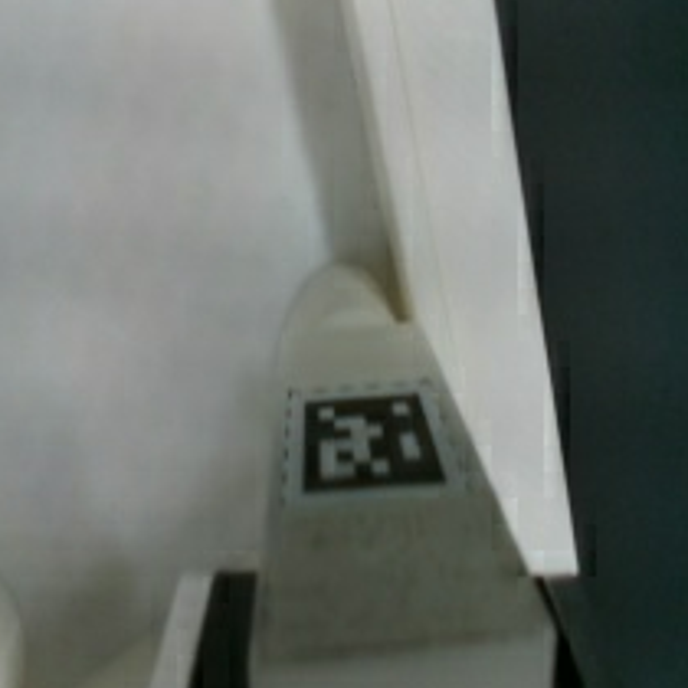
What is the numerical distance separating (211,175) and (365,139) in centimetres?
4.0

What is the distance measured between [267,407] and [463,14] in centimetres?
7.7

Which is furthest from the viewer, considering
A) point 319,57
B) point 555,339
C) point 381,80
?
point 555,339

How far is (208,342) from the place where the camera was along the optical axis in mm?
139

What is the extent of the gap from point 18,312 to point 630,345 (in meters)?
0.17

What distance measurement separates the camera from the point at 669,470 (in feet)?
0.54

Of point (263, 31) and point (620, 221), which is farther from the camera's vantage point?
point (620, 221)

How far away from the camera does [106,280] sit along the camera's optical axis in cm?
13.3

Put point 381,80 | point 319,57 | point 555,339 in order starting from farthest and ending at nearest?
point 555,339, point 319,57, point 381,80

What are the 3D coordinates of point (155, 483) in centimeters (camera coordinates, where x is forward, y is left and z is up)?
(14.4, 5.2, -2.2)

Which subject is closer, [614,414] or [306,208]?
[306,208]

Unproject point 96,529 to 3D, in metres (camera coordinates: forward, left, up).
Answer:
(0.144, 0.069, -0.029)

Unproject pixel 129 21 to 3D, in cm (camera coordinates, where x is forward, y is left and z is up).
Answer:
(12.4, 5.2, 4.4)

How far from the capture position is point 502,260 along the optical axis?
11.9 cm

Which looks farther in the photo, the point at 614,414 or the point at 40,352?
the point at 614,414

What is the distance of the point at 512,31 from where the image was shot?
0.14 meters

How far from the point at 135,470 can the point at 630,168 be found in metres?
0.15

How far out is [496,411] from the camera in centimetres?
12.5

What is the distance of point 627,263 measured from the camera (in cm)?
15.2

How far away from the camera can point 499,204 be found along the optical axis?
0.12 m

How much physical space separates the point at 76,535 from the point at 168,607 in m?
0.03

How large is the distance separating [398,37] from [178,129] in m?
0.06

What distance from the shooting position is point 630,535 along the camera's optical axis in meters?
0.17
